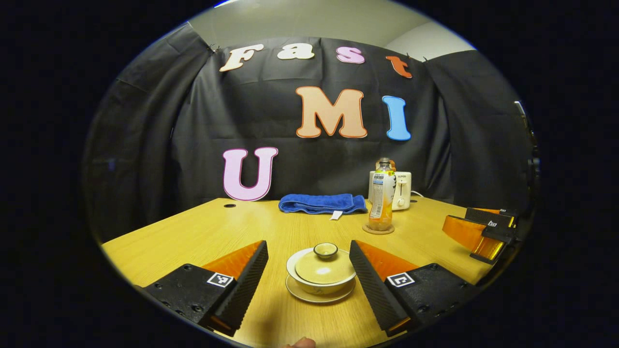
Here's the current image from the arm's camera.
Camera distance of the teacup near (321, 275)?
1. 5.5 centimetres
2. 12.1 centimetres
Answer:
2
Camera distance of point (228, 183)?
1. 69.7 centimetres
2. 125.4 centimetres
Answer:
1
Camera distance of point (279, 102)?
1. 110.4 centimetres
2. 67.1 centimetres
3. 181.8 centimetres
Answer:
2
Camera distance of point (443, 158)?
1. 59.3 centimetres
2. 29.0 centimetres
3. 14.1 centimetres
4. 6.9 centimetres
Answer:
1
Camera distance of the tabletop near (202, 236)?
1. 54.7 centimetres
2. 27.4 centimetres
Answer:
2
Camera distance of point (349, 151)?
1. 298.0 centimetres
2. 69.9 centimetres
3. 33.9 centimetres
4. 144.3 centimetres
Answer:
2
